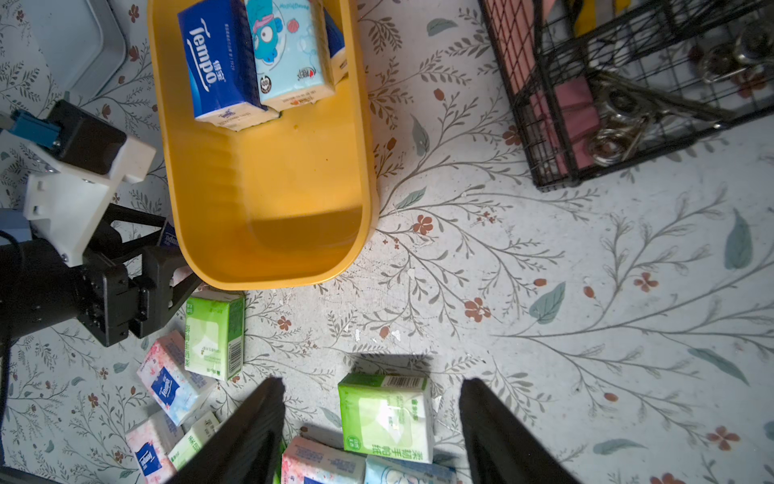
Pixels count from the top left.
Input: Along the approach direction, how far is the lime green packet at (385, 404) past the fingertips? (Unit: millimeters) Return JSON.
Output: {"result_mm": 74}
Input: From the jaws, how far left or right is the lime green packet at (385, 404)? (Unit: millimeters) Return JSON. Use signs: + is right.
Output: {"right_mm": 7}
